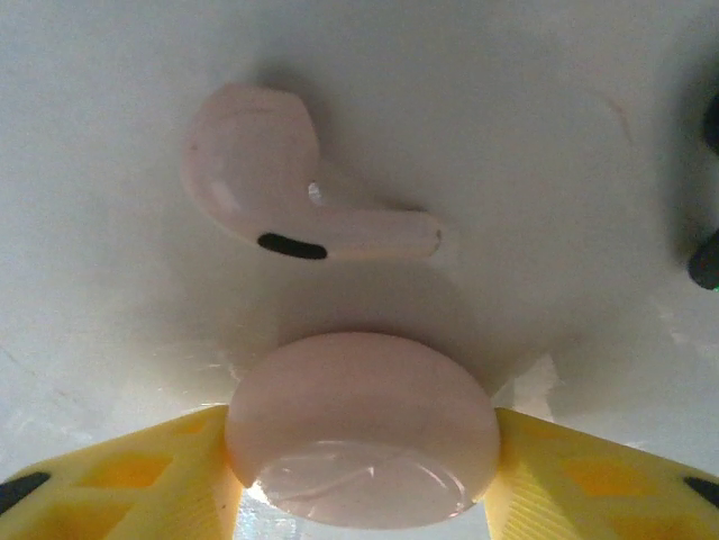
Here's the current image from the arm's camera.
Depth reading at the charging case @ [361, 394]? Maybe 6.7 cm.
how far between the white table @ [584, 134] and the charging case @ [361, 394] Close to 4.6 cm.
Could you check if the white table @ [584, 134] is closer to the camera than 7.7 cm? Yes or no? yes
distance from the spot at pixel [645, 464] to the spot at pixel [581, 459]? Approximately 0.9 cm.
